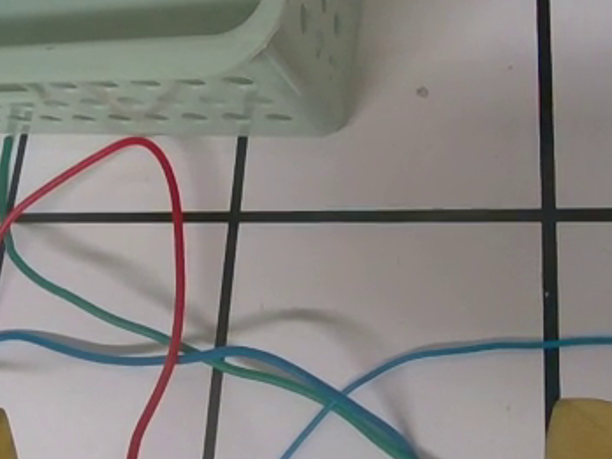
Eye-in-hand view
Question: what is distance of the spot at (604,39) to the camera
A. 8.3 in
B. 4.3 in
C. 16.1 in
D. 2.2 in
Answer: A.

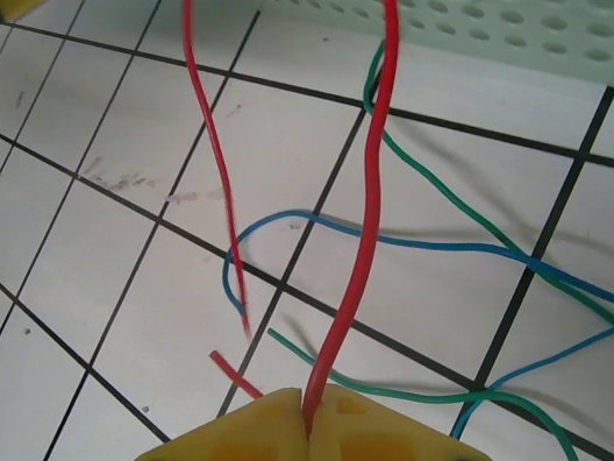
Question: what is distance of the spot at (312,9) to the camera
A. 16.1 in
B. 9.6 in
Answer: B.

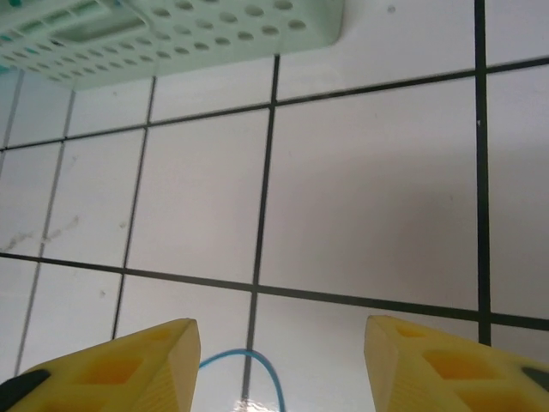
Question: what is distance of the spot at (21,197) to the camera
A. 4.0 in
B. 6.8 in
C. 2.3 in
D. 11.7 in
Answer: D.

